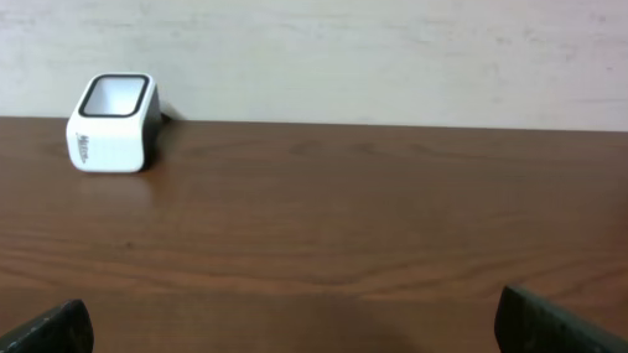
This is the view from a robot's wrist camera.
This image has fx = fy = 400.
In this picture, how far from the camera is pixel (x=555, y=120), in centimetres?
61.9 centimetres
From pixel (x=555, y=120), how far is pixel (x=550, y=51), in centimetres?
10.7 centimetres
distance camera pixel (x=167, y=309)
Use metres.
0.298 metres
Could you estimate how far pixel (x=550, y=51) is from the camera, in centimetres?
56.9 centimetres
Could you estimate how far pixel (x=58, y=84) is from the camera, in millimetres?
562 millimetres
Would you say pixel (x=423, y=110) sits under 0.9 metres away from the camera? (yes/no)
yes
